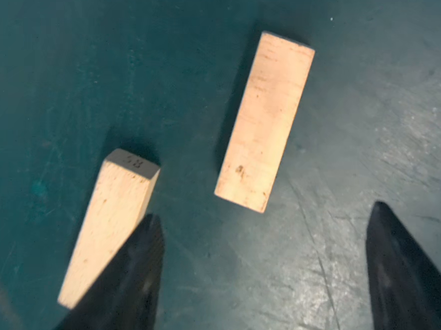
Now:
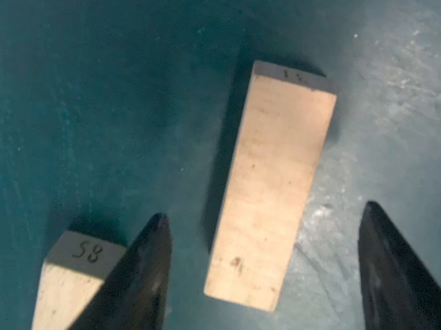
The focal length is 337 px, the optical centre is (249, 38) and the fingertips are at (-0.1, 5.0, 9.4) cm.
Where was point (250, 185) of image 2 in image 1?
[254, 110]
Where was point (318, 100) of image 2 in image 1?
[303, 52]
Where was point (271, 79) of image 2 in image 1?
[273, 36]
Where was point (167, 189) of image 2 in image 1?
[194, 121]
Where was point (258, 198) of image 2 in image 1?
[259, 120]
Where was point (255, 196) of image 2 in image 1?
[257, 118]
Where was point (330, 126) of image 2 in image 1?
[310, 71]
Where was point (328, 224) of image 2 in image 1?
[308, 160]
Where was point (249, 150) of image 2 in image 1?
[255, 84]
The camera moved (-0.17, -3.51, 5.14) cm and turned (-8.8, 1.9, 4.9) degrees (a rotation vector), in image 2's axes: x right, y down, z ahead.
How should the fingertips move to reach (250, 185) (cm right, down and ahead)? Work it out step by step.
Same point in image 1: (254, 110)
Lens distortion: small
With the camera's turn undone = (254, 110) rotated by (8.8, -1.9, -4.9) degrees = (247, 57)
Disparity in y = 57 - 185 = -128 px
Pixels from centre = 57 - 38 = 19 px
Depth = (focal length × move down - pixels from centre × move ahead) / disparity = (337 × (-3.51) - 19 × 5.14) / (-128) = (-1182.87 - 97.66) / (-128) = -1280.53 / (-128) = 10.0 cm
Right of the camera ≈ 0.0 cm
Down from the camera ≈ 4.1 cm
From the fingertips = (right, down, depth) - fingertips = (0.0, 4.1, 10.0) - (-0.1, 5.0, 9.4) = (0.1, -0.9, 0.6) cm
Is that point where the fingertips would close? maybe
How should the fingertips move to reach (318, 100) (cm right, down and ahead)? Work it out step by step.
Same point in image 1: (303, 52)
Lens distortion: small
With the camera's turn undone = (303, 52) rotated by (8.8, -1.9, -4.9) degrees = (291, -4)
Disparity in y = -4 - 100 = -104 px
Pixels from centre = -4 - 38 = -42 px
Depth = (focal length × move down - pixels from centre × move ahead) / disparity = (337 × (-3.51) - (-42) × 5.14) / (-104) = (-1182.87 - (-215.88)) / (-104) = -966.99 / (-104) = 9.3 cm
Right of the camera = (x - centre x) × depth / focal length = (318 - 249) × 9.3 / 337 = 1.9 cm
Down from the camera = (y - centre y) × depth / focal length = (100 - 38) × 9.3 / 337 = 1.7 cm
From the fingertips = (right, down, depth) - fingertips = (1.9, 1.7, 9.3) - (-0.1, 5.0, 9.4) = (2.0, -3.3, -0.1) cm
Is that point where the fingertips would close? no
